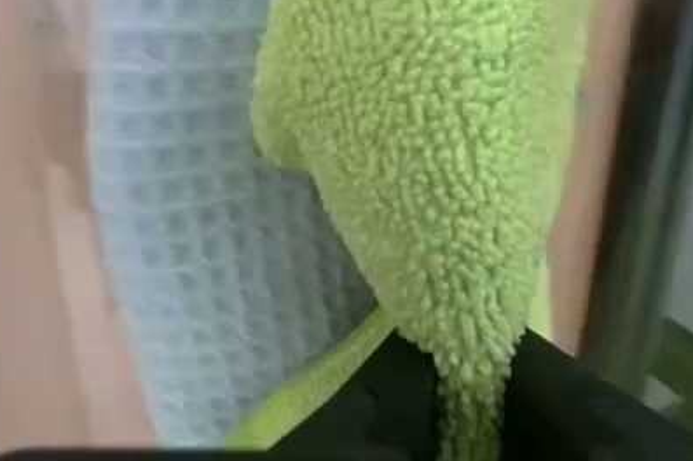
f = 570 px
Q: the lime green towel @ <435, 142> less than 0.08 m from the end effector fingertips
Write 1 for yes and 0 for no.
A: 1
